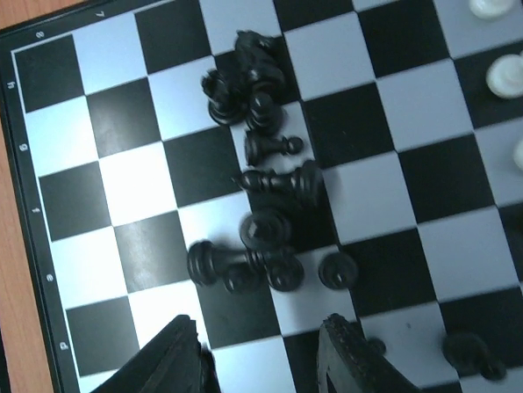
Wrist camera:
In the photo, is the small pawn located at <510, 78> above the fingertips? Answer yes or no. Yes
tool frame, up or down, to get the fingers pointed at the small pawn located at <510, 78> up
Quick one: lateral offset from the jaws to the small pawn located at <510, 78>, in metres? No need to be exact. right 0.10
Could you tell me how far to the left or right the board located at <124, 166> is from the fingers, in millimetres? left 61
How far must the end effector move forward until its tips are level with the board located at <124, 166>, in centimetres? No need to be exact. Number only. 8
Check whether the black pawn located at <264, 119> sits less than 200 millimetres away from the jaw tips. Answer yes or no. Yes
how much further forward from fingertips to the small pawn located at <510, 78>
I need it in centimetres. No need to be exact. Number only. 7
